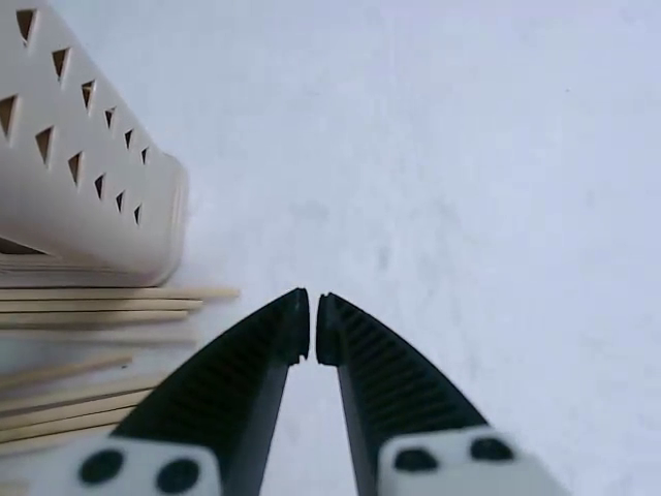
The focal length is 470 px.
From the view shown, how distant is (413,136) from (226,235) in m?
0.113

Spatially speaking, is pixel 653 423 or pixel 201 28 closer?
pixel 653 423

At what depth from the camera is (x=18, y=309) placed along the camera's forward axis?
0.758 feet

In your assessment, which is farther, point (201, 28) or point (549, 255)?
point (201, 28)

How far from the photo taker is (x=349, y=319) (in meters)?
0.126

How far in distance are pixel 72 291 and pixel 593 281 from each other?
256 millimetres

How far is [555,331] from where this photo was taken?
227mm

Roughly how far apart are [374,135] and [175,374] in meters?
0.187

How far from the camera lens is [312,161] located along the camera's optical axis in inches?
9.94

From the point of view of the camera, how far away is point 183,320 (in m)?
0.233

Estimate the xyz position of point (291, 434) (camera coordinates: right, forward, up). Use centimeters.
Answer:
(-1.5, 21.9, -9.0)

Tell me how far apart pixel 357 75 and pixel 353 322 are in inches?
7.15

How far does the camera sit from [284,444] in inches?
8.58

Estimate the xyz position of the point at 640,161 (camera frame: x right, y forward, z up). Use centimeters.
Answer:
(16.5, 24.6, 4.1)

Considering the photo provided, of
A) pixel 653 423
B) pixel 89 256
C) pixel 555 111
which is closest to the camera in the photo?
pixel 89 256

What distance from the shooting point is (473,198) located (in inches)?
9.62

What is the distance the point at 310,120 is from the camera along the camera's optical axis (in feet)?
0.848

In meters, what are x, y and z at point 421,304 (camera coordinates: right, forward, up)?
(0.048, 0.232, -0.031)

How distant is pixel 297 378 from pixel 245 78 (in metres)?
0.167

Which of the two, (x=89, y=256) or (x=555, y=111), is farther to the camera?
(x=555, y=111)

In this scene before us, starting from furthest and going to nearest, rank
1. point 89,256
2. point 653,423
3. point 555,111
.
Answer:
1. point 555,111
2. point 653,423
3. point 89,256

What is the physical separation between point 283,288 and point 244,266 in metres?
0.024

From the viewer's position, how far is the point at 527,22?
270mm
